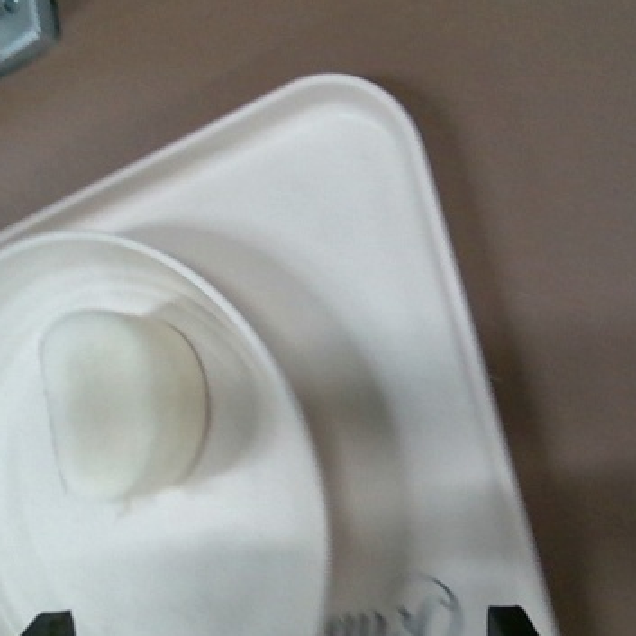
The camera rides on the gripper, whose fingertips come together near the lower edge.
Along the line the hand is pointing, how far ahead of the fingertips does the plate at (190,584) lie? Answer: 8.6 cm or so.
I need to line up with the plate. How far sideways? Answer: About 3.9 cm to the left, I think.
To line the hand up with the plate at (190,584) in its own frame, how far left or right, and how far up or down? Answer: Shift 3.9 cm to the left and 2.9 cm down.
